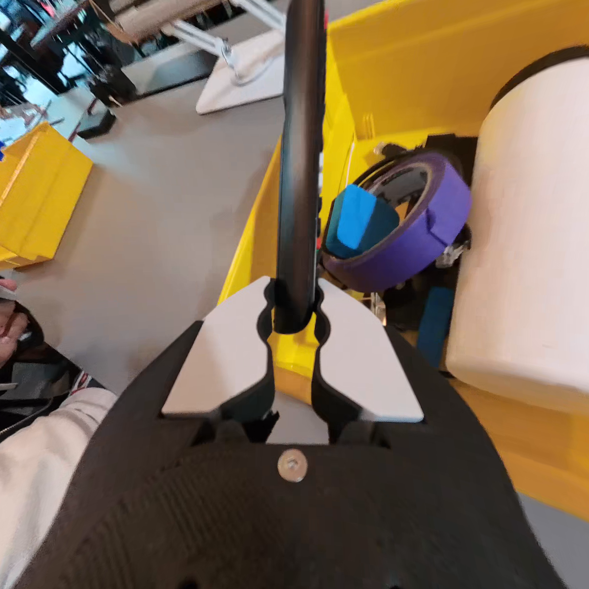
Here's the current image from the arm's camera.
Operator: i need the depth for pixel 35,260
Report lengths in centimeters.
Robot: That's 52.5 cm.
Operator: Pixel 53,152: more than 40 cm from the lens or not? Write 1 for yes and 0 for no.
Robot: 1
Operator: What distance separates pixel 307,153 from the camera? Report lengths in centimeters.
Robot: Roughly 11.6 cm from the viewpoint.
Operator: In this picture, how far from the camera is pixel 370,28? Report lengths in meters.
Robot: 0.195 m, roughly.
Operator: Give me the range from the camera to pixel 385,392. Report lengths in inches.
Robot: 2.8 in.
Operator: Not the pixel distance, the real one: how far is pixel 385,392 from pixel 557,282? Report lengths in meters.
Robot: They're about 0.093 m apart.
